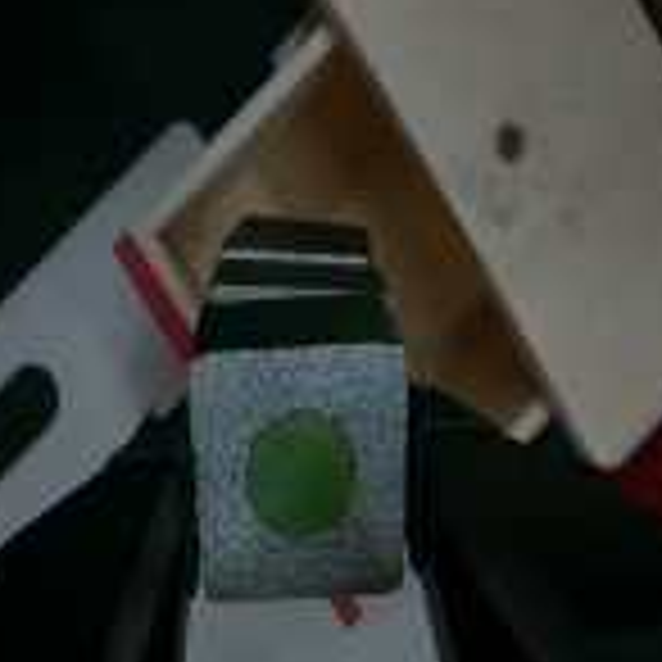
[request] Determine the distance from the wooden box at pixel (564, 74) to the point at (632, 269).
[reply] 0.05 metres
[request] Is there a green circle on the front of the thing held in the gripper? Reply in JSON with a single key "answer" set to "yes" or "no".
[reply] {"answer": "yes"}
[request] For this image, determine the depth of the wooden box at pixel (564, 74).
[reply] 0.22 metres
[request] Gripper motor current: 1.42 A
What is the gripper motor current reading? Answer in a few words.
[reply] 1.42 A
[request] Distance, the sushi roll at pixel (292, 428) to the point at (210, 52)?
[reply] 0.23 metres
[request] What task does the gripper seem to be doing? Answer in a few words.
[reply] moving toy sushi pieces near a box
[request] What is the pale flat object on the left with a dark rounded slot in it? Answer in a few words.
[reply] a white board
